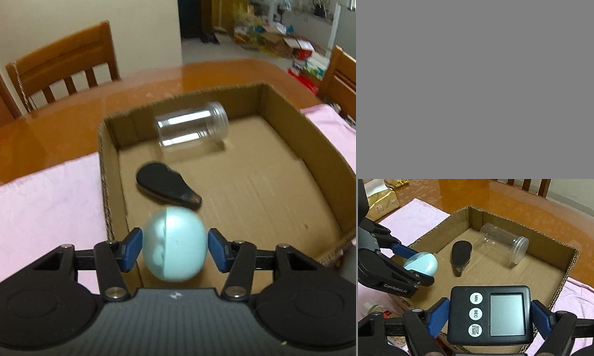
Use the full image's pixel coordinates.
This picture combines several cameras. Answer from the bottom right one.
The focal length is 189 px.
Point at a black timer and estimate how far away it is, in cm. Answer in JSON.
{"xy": [490, 315], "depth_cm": 11.9}
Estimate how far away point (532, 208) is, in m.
0.52
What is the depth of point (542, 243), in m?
0.35
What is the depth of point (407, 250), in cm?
28.0
